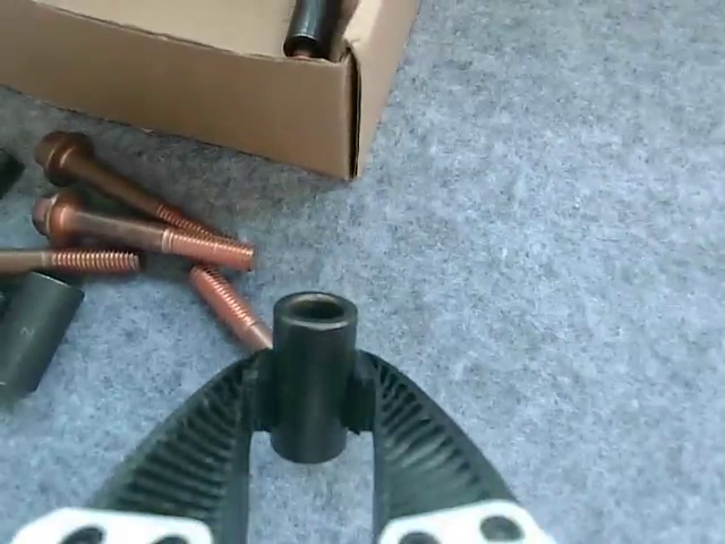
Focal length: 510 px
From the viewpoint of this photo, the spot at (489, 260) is 17.6 cm away.
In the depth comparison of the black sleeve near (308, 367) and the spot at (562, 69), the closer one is the black sleeve near (308, 367).
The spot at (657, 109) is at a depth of 19.7 cm.
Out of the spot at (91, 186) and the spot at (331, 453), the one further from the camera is the spot at (91, 186).
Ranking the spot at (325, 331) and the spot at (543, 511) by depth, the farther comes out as the spot at (543, 511).
